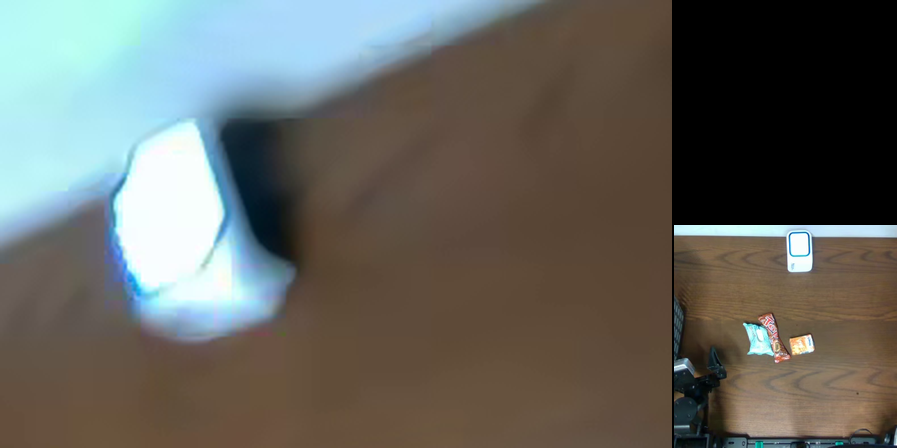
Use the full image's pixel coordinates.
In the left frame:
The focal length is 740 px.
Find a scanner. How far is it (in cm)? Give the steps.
Pixel: (194, 233)
Edges: (197, 120), (207, 339)
Apparent size = √((207 − 197)² + (339 − 120)²) = 219 px
True size ≈ 15.6 cm
Depth = focal length × true size ÷ apparent size = 740 × 15.6 ÷ 219 = 52.7 cm
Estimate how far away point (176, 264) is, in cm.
49.1
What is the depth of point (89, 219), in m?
0.665
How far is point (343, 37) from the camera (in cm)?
48.3
